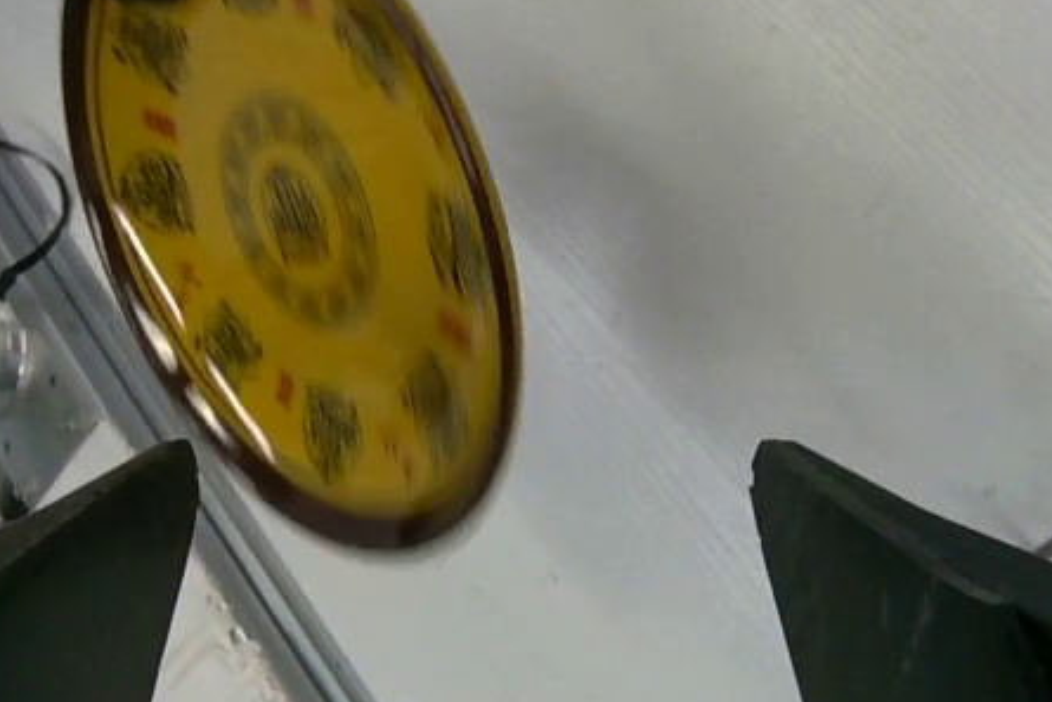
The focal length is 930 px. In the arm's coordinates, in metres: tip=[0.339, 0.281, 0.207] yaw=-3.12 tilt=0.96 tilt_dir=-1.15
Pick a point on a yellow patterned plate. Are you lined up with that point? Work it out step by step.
Yellow patterned plate: at (289, 187)
Where the gripper would land if lowered vertically: (765, 384)
Gap right in the image ≈ -0.067 m
Gap up in the image ≈ 0.054 m
Image right, in the arm's axes = (cos(yaw), sin(yaw)) = (cos(-3.12), sin(-3.12)) = (-1.000, -0.022)
Image up, in the arm's axes = (-sin(yaw), cos(yaw)) = (0.022, -1.000)
Move = gap right × image right + gap up × image up = -0.067 × (-1.000, -0.022) + 0.054 × (0.022, -1.000) = (0.068, -0.053) m
Target = tip + move = (0.339, 0.281) + (0.068, -0.053) = (0.407, 0.228) m
Length of the move = √(0.068² + (-0.053)²) = 0.086 m
Lined up (within 0.02 m)? 0.086 ≥ 0.02, so no
